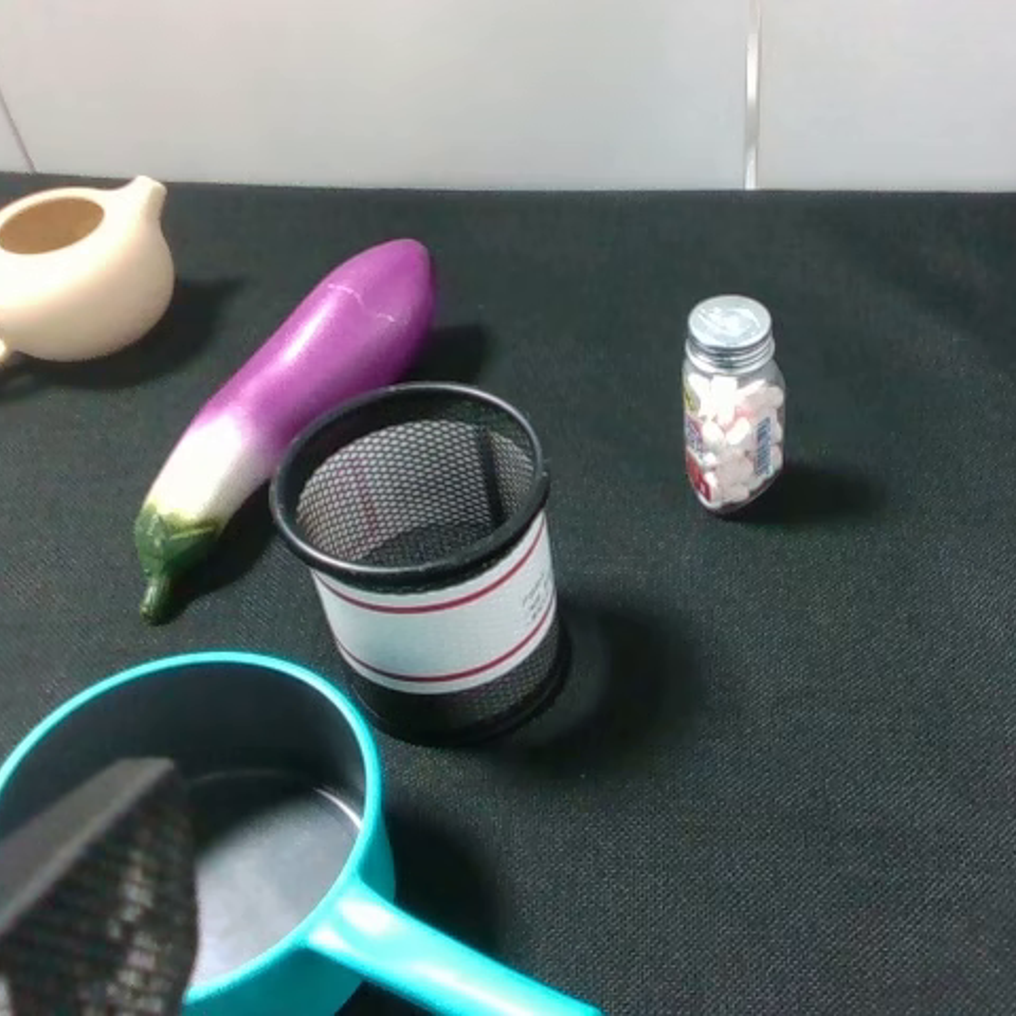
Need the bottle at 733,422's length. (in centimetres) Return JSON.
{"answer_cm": 9}
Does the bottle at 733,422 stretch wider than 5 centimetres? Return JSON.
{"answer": false}
